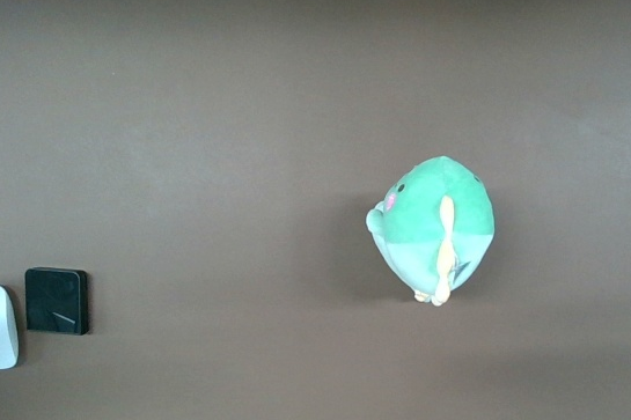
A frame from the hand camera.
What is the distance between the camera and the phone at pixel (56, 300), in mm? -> 572 mm, roughly.
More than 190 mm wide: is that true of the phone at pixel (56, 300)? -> no
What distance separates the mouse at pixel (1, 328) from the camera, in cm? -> It's 56.7 cm away.
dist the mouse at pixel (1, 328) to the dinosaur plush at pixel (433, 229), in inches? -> roughly 22.1 in
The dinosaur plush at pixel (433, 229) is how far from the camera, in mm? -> Estimated at 397 mm.
